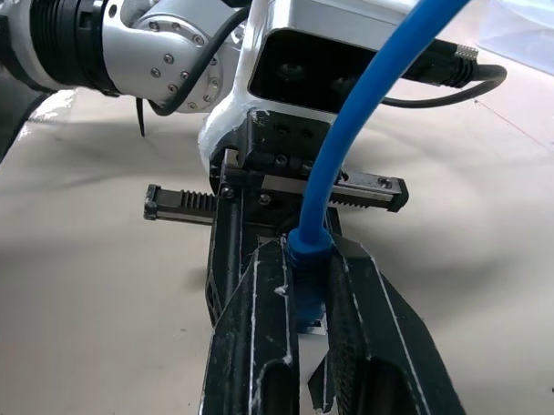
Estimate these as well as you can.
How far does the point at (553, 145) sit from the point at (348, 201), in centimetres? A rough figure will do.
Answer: About 18 cm apart.
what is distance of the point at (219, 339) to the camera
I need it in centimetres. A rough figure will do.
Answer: It's 6 cm away.
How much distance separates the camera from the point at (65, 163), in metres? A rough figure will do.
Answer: It's roughly 0.22 m from the lens.
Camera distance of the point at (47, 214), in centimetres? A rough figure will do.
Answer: It's roughly 19 cm from the lens.
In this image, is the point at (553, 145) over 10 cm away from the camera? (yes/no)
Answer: yes
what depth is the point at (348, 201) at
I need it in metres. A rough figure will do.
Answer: I'd say 0.13 m.
